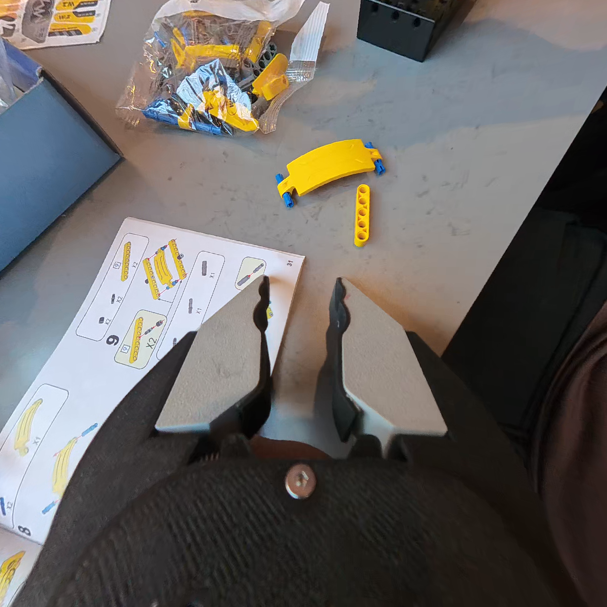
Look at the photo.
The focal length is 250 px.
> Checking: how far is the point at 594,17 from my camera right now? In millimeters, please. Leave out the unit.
192
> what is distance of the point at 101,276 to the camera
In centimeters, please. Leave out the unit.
16.4
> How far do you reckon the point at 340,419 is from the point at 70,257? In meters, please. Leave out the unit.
0.201
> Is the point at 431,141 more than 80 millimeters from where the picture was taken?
yep
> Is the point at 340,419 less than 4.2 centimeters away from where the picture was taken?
nope
